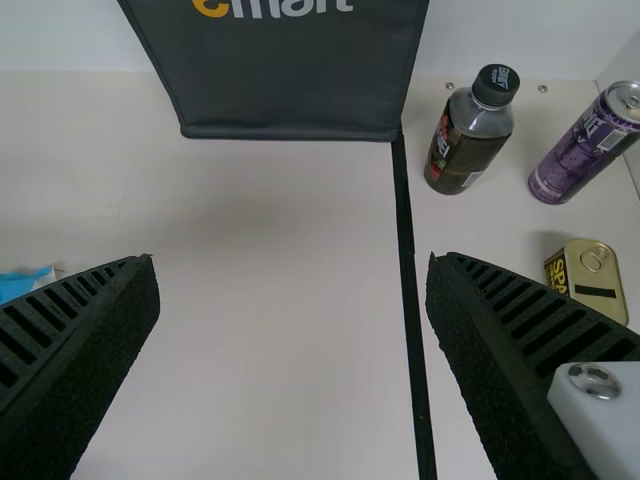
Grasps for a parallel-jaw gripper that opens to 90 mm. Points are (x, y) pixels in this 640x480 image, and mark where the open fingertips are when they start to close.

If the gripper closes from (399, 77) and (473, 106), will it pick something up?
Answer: No

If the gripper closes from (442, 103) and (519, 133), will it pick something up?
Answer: No

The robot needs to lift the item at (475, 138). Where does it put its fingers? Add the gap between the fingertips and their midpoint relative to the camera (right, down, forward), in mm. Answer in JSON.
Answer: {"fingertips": [[448, 89], [525, 118]], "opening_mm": 80, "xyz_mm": [166, -136, 392]}

